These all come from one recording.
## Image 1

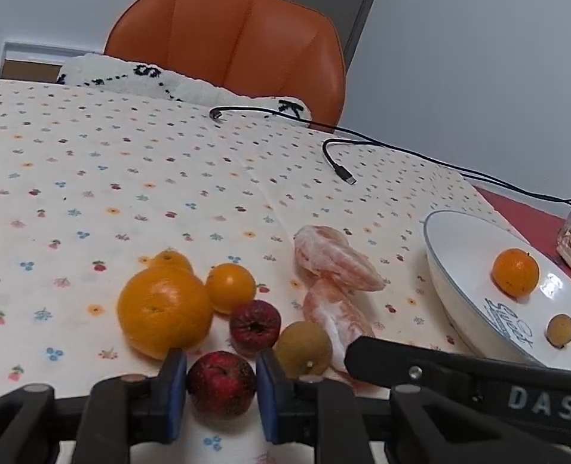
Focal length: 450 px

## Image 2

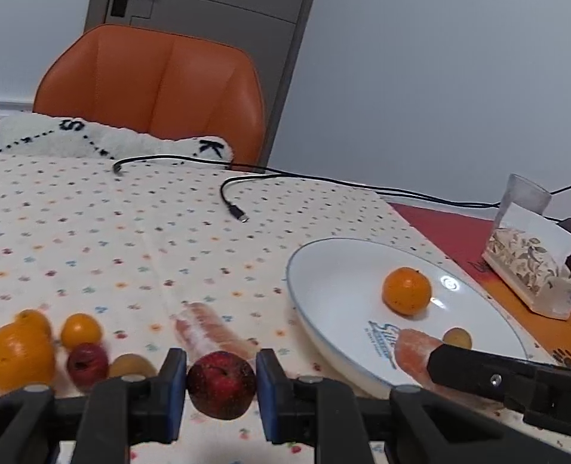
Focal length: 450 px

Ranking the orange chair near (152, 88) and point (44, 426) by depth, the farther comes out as the orange chair near (152, 88).
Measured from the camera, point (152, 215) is 416 millimeters away.
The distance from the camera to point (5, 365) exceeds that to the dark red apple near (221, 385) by 43 millimeters.
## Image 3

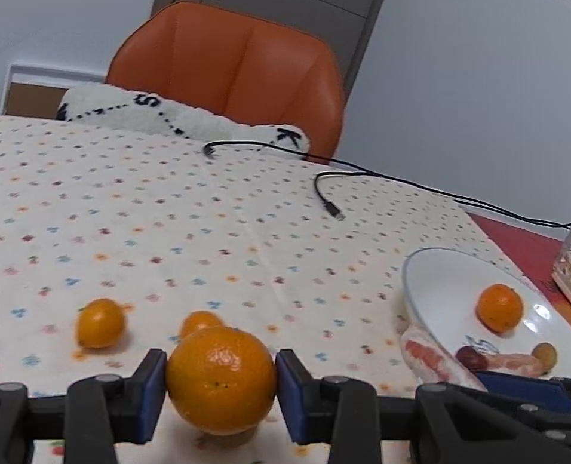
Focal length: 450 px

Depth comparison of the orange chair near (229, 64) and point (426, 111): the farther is point (426, 111).
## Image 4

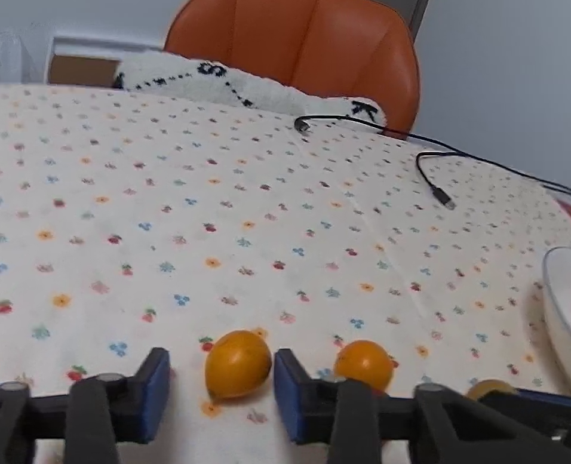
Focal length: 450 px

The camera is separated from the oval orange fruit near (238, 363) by 156 millimeters.
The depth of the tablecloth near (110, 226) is 227 millimeters.
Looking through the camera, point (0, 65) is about 1121 millimeters away.
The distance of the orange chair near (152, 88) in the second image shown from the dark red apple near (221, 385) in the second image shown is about 875 millimeters.
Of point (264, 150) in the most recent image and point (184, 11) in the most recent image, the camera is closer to point (264, 150) in the most recent image.
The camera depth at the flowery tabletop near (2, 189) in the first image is 233 millimeters.
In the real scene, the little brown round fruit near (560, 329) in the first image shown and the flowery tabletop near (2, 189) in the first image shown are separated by 417 millimeters, point to point.
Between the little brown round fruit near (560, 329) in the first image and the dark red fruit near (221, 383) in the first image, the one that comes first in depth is the dark red fruit.
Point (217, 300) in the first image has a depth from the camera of 208 millimeters.
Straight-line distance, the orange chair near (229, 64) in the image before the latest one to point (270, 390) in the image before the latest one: 853 millimeters.
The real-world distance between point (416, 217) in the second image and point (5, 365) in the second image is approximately 615 millimeters.
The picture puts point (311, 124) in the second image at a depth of 1734 millimeters.
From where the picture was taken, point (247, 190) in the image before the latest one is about 444 millimeters away.
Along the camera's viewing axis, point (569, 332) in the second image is 483 millimeters out.
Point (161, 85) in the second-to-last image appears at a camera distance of 843 millimeters.
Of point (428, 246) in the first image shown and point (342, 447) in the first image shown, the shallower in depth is point (342, 447) in the first image shown.
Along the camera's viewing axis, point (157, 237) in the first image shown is 253 millimeters out.
